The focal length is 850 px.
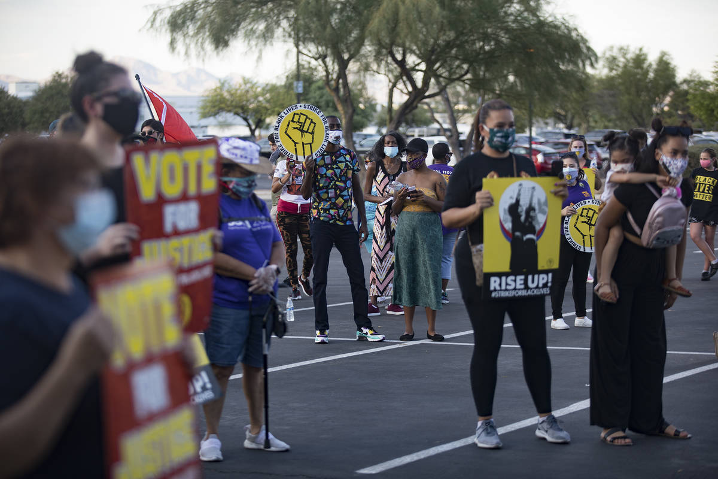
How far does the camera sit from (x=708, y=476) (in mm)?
4879

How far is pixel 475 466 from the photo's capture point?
5.16 metres

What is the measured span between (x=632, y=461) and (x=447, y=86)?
30.1 m

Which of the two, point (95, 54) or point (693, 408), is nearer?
point (95, 54)

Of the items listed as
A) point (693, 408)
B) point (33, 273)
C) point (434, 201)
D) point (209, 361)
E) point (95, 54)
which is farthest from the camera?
point (434, 201)

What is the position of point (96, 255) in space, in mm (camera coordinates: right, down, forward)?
(-878, 55, 2854)

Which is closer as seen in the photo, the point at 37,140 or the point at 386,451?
the point at 37,140

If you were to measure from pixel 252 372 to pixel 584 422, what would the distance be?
239cm

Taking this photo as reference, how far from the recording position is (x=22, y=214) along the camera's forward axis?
7.40 feet

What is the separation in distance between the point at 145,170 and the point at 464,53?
101ft

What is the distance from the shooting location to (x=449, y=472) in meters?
5.06

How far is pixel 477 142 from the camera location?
19.0ft

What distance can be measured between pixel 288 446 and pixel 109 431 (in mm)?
3283

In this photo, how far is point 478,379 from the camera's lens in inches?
216

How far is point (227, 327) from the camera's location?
17.5 feet

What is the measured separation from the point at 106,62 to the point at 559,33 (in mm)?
31825

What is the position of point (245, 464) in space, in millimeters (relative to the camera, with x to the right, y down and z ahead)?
(-709, 1397, 5312)

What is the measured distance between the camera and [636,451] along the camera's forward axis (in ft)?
17.7

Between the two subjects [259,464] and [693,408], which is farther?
[693,408]

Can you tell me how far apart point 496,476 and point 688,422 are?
1.82 meters

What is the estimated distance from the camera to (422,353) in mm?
8555

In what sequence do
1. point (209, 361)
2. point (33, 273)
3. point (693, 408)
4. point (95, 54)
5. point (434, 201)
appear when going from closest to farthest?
point (33, 273)
point (95, 54)
point (209, 361)
point (693, 408)
point (434, 201)

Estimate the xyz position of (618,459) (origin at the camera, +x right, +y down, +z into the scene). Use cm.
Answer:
(159, 135, 523)
